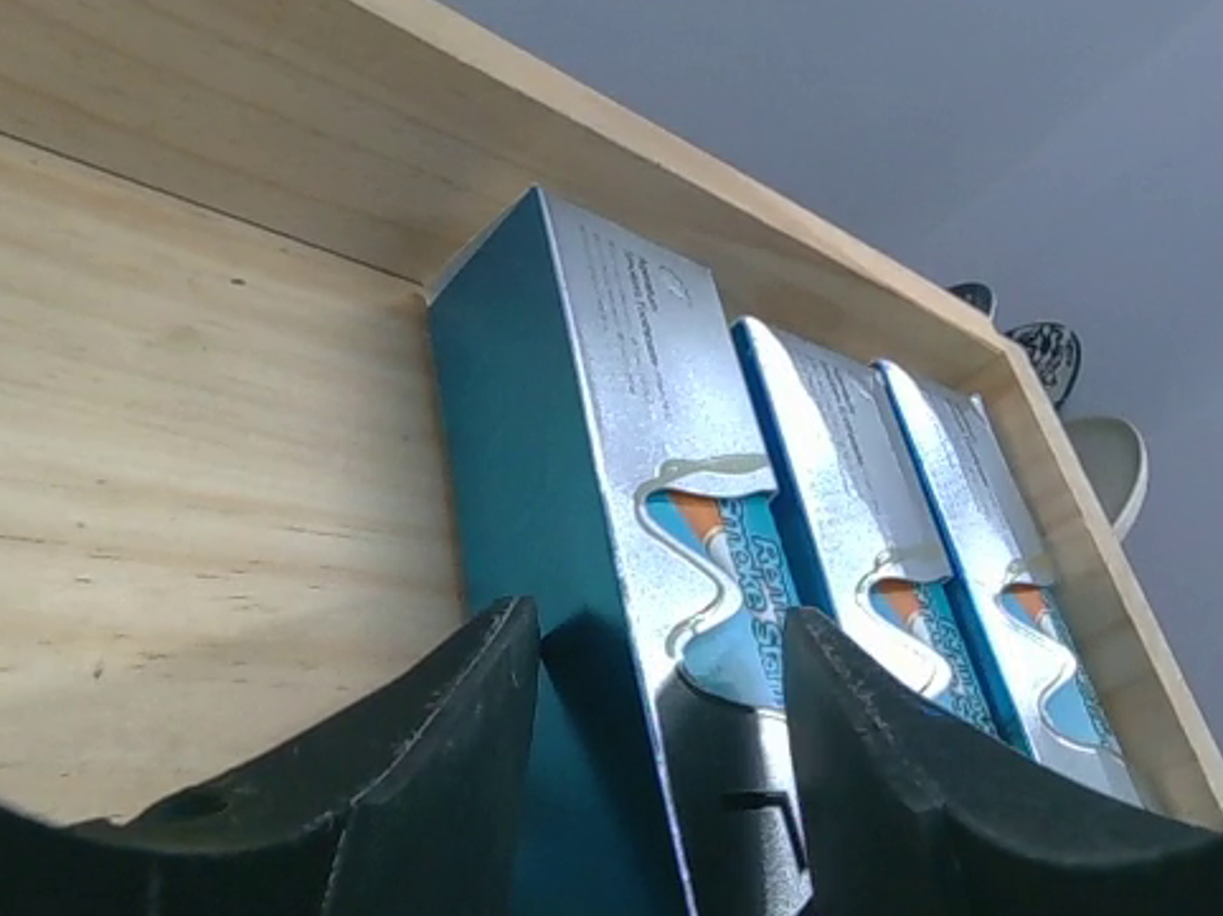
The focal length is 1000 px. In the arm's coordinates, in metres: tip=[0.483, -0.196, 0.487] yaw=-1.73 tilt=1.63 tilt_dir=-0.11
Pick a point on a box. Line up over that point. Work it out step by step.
Box: pixel (615, 480)
Going straight down, the gripper lands at: (656, 621)
Offset right in the picture ≈ -0.013 m
Offset up in the picture ≈ 0.017 m
Picture right, in the arm's axes = (cos(yaw), sin(yaw)) = (cos(-1.73), sin(-1.73)) = (-0.159, -0.987)
Picture up, in the arm's axes = (-sin(yaw), cos(yaw)) = (0.987, -0.159)
Move = offset right · picture right + offset up · picture up = -0.013 · (-0.159, -0.987) + 0.017 · (0.987, -0.159) = (0.019, 0.010) m
New position = tip + move = (0.483, -0.196) + (0.019, 0.010) = (0.502, -0.186) m
Length of the move = √(0.019² + 0.010²) = 0.021 m
Already lined up (within 0.02 m)? 0.021 ≥ 0.02, so no
